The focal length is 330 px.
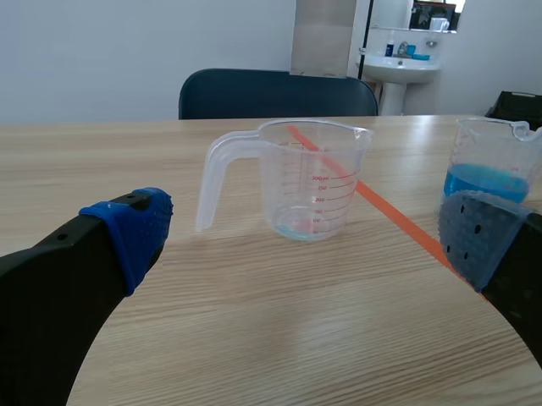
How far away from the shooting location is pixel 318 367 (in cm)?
18.4

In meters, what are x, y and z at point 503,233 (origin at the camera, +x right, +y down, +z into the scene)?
(0.057, 0.006, 0.082)

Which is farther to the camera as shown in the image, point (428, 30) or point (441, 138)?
point (428, 30)

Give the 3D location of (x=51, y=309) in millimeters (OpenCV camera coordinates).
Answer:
(-44, 20, 66)

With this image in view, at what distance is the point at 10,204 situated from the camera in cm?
31.6

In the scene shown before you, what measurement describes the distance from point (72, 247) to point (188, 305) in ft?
0.518

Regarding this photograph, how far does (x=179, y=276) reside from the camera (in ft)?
0.797

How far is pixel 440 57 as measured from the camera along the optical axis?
2.113 m

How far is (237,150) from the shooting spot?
25.4 centimetres

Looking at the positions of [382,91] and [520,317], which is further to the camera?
[382,91]

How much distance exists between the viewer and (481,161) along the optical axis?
326 millimetres

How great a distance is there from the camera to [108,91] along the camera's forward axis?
1026 millimetres

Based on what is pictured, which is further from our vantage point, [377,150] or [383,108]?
[383,108]

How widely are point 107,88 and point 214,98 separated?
1.765ft

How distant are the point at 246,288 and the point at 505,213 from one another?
0.182 metres

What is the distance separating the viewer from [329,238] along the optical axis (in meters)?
0.298

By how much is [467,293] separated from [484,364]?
0.064m

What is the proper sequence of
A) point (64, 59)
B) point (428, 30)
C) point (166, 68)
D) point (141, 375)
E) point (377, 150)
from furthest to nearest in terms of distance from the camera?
1. point (428, 30)
2. point (166, 68)
3. point (64, 59)
4. point (377, 150)
5. point (141, 375)

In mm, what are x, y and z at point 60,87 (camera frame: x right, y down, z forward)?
(-629, -359, 971)

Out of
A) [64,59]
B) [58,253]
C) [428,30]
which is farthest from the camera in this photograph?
[428,30]

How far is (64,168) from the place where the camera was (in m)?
0.396

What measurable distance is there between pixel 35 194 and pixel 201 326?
256 mm

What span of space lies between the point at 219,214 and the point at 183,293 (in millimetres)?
110
